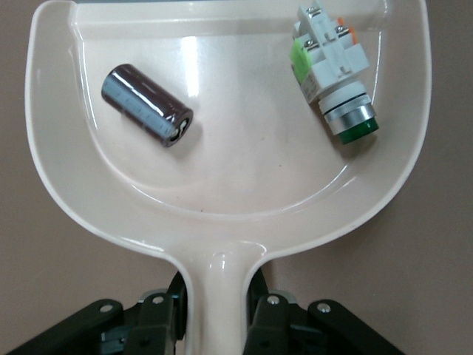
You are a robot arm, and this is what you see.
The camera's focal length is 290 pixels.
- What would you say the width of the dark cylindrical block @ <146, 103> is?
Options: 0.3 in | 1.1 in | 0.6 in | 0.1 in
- 1.1 in
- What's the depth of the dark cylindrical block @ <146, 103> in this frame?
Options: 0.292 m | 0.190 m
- 0.190 m
